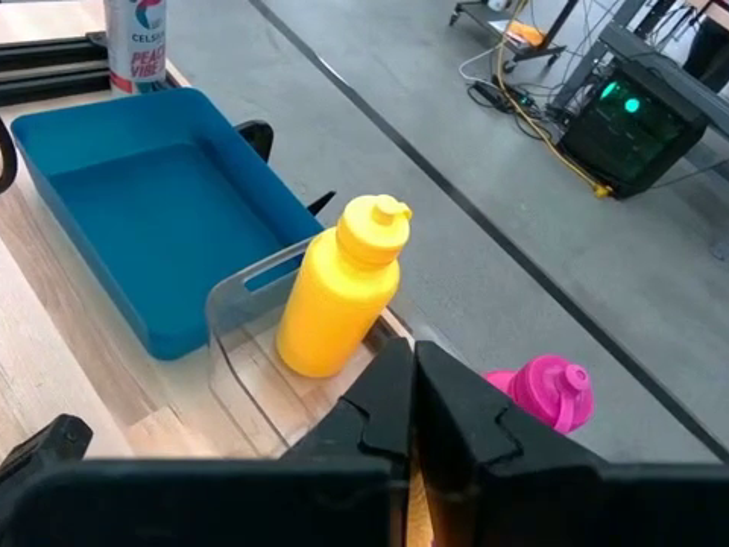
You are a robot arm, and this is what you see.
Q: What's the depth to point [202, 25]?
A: Looks like 2.41 m.
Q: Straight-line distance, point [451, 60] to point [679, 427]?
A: About 2.33 m.
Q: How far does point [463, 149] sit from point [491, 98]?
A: It comes to 0.62 m.
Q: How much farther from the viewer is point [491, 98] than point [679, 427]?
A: I'd say 1.08 m.
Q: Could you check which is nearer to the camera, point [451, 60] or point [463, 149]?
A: Point [463, 149], it seems.
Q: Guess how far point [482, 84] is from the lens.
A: It's 2.90 m away.
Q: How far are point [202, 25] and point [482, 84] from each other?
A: About 1.56 m apart.
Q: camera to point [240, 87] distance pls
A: I'd say 2.21 m.
